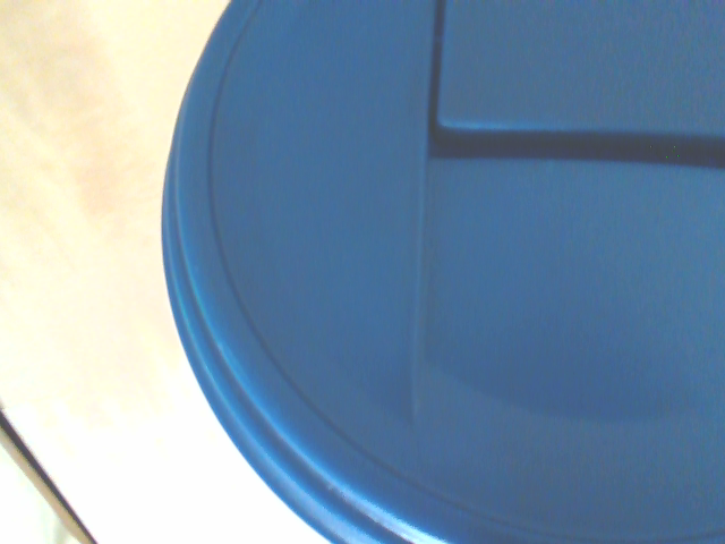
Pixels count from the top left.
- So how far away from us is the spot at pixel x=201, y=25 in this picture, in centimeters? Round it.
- Roughly 31 centimeters from the viewpoint.
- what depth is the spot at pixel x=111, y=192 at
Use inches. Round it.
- About 13 inches.
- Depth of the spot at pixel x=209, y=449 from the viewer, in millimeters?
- The camera is 420 millimeters from the spot at pixel x=209, y=449.
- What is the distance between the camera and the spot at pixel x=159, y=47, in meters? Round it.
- Looks like 0.31 meters.
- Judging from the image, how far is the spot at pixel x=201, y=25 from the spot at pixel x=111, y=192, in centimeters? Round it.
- I get 9 centimeters.
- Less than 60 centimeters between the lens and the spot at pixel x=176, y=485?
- Yep
